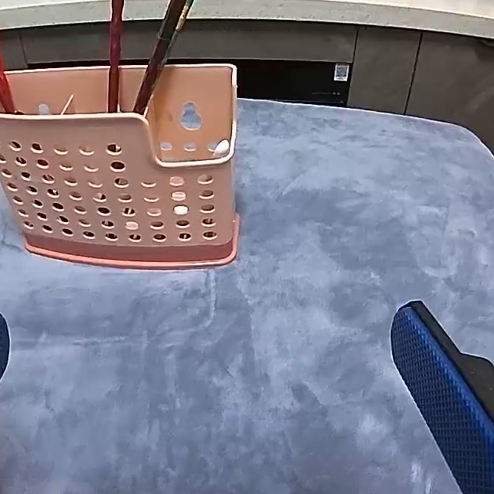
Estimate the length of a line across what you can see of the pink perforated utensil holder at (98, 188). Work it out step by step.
True size ~ 15.7 cm
Edge pixels: (102, 66), (106, 265)
Apparent size = sqrt((106 - 102)**2 + (265 - 66)**2) = 199 px
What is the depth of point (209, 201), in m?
0.330
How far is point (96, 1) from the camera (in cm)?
72.9
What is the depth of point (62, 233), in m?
0.367
